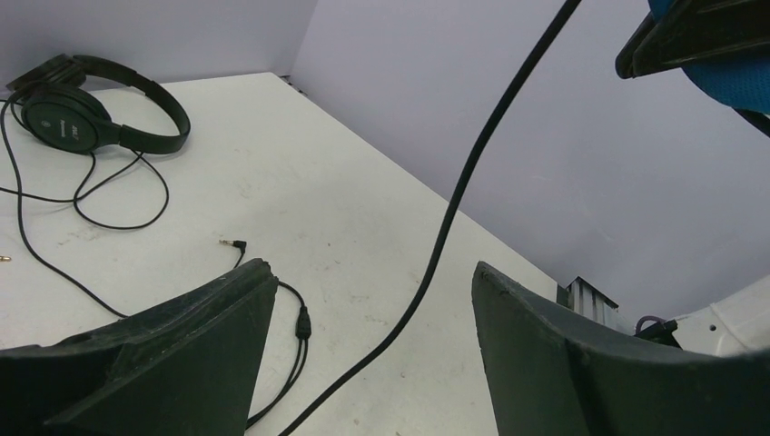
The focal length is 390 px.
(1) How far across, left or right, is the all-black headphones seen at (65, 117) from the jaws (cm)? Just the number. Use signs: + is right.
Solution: -31.2
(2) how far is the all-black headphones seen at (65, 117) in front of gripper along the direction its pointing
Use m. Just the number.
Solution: 0.239
